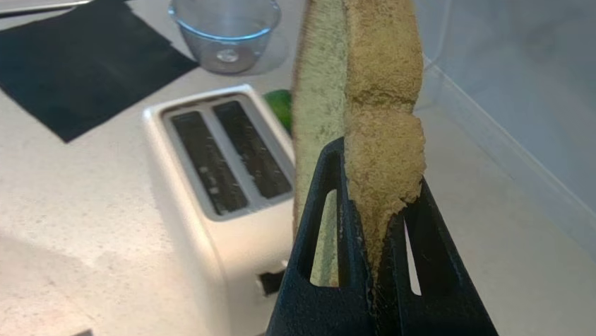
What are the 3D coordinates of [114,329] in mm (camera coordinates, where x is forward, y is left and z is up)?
(474, 192, -168)

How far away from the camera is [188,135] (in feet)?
1.45

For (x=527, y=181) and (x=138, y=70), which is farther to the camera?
(x=138, y=70)

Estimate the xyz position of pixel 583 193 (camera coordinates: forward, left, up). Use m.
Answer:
(0.593, -0.392, -0.035)

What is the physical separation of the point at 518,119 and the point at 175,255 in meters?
0.52

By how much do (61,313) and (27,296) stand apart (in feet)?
0.14

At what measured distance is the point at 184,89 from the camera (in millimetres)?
729

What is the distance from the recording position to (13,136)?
0.63 meters

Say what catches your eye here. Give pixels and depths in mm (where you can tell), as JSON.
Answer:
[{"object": "toaster", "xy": [227, 203], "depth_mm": 392}, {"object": "bread", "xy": [361, 62]}, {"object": "counter", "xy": [42, 203], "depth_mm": 565}]

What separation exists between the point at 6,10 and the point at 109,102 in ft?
4.57

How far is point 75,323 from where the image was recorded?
1.553 ft

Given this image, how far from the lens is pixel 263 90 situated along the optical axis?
29.37 inches

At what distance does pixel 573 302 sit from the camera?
0.55 m

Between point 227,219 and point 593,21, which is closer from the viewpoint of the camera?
point 227,219

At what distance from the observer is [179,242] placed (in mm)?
446

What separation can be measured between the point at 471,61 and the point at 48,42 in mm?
689

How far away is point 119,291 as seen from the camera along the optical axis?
0.50 m

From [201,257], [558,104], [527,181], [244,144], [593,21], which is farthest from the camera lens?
[527,181]
